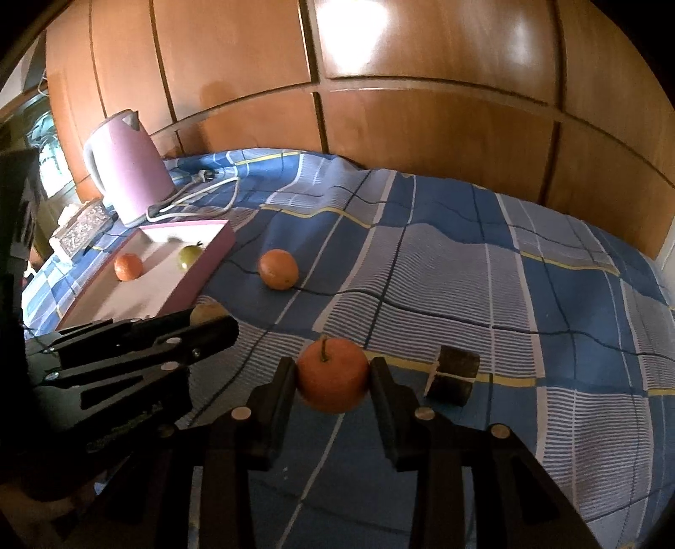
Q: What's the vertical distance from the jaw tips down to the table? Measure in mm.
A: 41
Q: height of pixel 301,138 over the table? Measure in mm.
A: 51
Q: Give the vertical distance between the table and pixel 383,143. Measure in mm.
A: 41
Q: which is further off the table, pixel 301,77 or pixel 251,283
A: pixel 301,77
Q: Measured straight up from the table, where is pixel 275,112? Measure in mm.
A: 109
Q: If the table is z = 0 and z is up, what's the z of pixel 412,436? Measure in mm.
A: 76
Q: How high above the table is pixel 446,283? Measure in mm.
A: 0
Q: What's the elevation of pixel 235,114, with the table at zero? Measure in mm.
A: 121
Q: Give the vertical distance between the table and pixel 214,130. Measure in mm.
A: 98
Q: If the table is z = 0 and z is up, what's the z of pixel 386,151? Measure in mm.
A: 27
